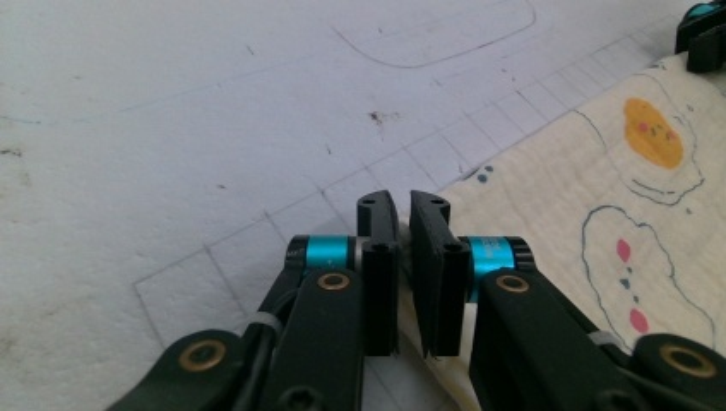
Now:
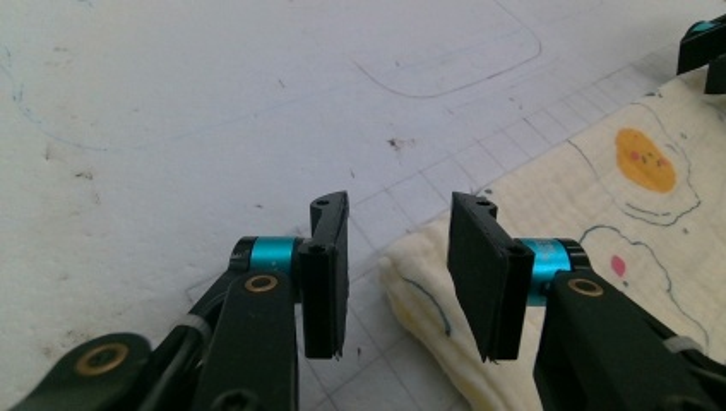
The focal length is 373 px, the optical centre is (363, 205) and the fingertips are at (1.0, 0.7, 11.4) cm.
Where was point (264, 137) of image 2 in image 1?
[229, 110]
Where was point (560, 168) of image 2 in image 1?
[568, 140]
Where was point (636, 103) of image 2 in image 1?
[640, 74]
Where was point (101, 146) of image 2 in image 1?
[34, 118]
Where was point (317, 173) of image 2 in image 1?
[289, 150]
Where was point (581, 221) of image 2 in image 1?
[587, 201]
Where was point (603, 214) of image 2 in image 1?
[609, 193]
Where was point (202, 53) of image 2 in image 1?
[159, 15]
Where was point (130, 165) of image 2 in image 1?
[70, 140]
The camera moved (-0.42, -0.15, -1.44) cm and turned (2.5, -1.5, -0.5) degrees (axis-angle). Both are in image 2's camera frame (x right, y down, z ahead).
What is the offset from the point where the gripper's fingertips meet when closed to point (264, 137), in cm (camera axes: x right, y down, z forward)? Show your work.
In image 1: (229, 110)
Lens distortion: small
Without the rotation = (229, 110) rotated by (-2.5, 1.5, 0.5) degrees = (242, 127)
Parallax in x = 242 − 264 = -22 px
Pixels from centre = 242 − 363 = -121 px
Depth = (focal length × move right − pixels from centre × move ahead) / parallax = (373 × (-0.42) − (-121) × (-1.44)) / (-22) = (-156.66 − 174.24) / (-22) = -330.9 / (-22) = 15.0 cm
Right of the camera = (x − centre x) × depth / focal length = (264 − 363) × 15.0 / 373 = -4.0 cm
Down from the camera = (y − centre y) × depth / focal length = (137 − 205) × 15.0 / 373 = -2.7 cm
Offset = (right, down, depth) − fingertips = (-4.0, -2.7, 15.0) − (1.0, 0.7, 11.4) = (-5.0, -3.4, 3.6) cm
Would the fingertips close on that exact spot? no
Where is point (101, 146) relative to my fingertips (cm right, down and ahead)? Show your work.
In image 1: (34, 118)
Lens distortion: small
Without the rotation = (34, 118) rotated by (-2.5, 1.5, 0.5) degrees = (55, 134)
Parallax in x = 55 − 101 = -46 px
Pixels from centre = 55 − 363 = -308 px
Depth = (focal length × move right − pixels from centre × move ahead) / parallax = (373 × (-0.42) − (-308) × (-1.44)) / (-46) = (-156.66 − 443.52) / (-46) = -600.18 / (-46) = 13.0 cm
Right of the camera = (x − centre x) × depth / focal length = (101 − 363) × 13.0 / 373 = -9.1 cm
Down from the camera = (y − centre y) × depth / focal length = (146 − 205) × 13.0 / 373 = -2.1 cm
Offset = (right, down, depth) − fingertips = (-9.1, -2.1, 13.0) − (1.0, 0.7, 11.4) = (-10.1, -2.8, 1.6) cm
Would the fingertips close on that exact spot? no
